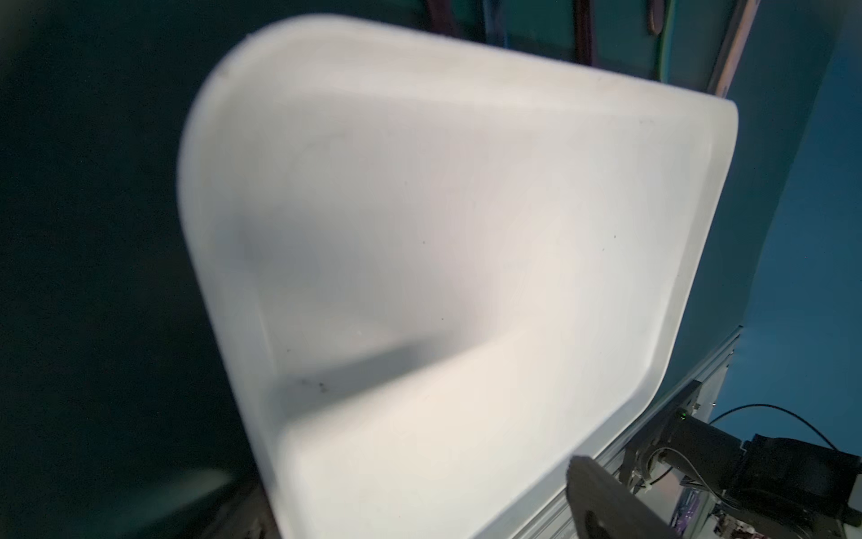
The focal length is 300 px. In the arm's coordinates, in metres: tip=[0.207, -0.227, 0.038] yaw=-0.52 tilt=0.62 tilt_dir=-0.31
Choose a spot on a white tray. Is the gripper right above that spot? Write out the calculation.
White tray: at (447, 206)
Where the gripper would land: (393, 409)
Offset right in the image: about 0.021 m
Offset up in the image: about 0.068 m
Image right, in the arm's axes = (cos(yaw), sin(yaw)) = (cos(-0.52), sin(-0.52)) = (0.868, -0.497)
Image up, in the arm's axes = (-sin(yaw), cos(yaw)) = (0.497, 0.868)
Move = offset right * image right + offset up * image up = 0.021 * (0.868, -0.497) + 0.068 * (0.497, 0.868) = (0.052, 0.049) m
New position = tip + move = (0.207, -0.227) + (0.052, 0.049) = (0.259, -0.178) m
Length of the move = sqrt(0.052^2 + 0.049^2) = 0.071 m
Lined up (within 0.02 m)? 0.071 >= 0.02, so no
